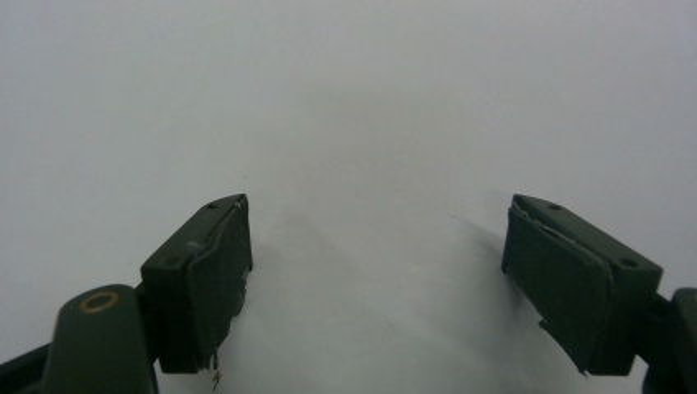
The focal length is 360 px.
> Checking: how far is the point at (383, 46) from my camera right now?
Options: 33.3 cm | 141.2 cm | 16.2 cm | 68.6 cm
16.2 cm
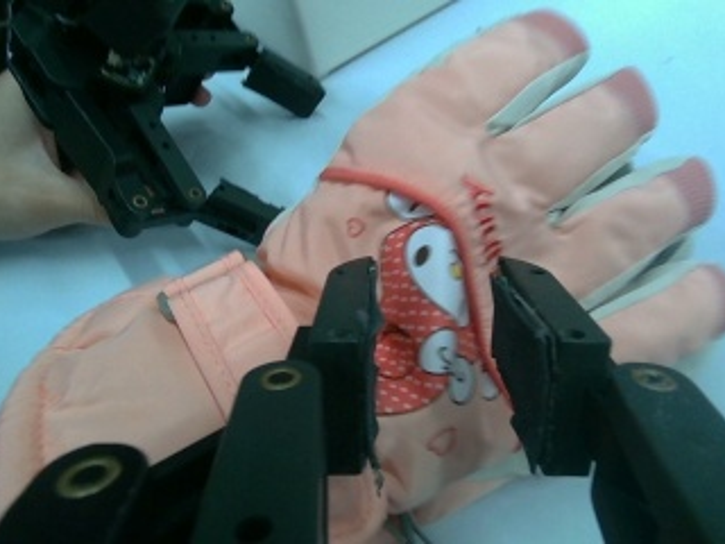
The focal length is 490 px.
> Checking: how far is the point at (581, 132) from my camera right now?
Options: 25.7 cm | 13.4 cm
13.4 cm
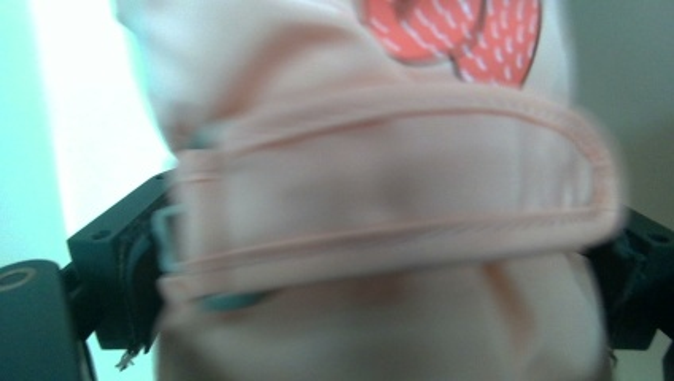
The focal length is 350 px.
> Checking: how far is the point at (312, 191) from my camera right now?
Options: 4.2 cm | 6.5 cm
6.5 cm
